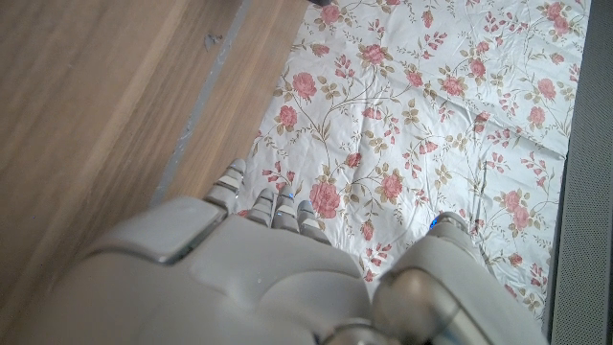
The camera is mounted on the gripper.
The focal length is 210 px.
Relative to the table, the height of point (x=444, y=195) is 50.3 centimeters.
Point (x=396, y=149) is 34.4 centimeters above the table.
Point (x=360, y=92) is 20.5 centimeters above the table.
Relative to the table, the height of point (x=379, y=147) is 29.8 centimeters.
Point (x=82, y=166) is 0.0 centimeters above the table.
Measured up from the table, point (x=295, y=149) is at 9.6 centimeters.
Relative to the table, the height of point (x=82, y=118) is 0.0 centimeters.
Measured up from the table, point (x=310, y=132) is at 11.5 centimeters.
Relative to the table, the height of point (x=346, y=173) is 23.5 centimeters.
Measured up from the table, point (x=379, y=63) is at 23.0 centimeters.
